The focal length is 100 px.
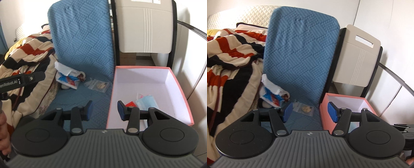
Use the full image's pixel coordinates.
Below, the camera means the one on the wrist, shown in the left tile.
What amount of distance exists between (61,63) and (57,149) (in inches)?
24.16

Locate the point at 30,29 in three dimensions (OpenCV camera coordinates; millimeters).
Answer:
(-1388, -925, 1167)

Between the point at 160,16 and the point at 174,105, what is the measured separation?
437 mm

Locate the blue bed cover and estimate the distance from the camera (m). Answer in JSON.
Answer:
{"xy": [82, 42], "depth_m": 0.477}

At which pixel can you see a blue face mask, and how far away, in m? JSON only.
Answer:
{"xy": [147, 102], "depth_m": 0.402}

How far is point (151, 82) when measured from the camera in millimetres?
518

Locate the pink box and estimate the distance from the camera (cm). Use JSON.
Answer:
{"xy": [176, 83], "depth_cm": 34.9}

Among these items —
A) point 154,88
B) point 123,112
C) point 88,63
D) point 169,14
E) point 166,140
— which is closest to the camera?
point 166,140

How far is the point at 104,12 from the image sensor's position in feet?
1.179

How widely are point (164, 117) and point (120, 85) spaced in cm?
47.9

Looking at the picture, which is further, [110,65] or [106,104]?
[110,65]

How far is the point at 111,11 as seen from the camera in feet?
1.176

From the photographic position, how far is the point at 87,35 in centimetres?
45.0

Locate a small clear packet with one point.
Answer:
(98, 85)

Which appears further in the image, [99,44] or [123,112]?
[99,44]

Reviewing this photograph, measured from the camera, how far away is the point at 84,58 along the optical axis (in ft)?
1.762

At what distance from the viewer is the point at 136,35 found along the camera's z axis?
41.4cm

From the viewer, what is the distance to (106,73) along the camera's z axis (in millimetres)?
568

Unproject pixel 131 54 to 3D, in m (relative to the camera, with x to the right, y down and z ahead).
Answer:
(0.281, -0.266, 0.954)

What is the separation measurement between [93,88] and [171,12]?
61.3 centimetres

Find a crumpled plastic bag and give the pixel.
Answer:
(69,77)

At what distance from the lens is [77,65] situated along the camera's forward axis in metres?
0.576

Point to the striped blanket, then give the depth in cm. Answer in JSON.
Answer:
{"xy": [26, 54], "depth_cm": 54.8}
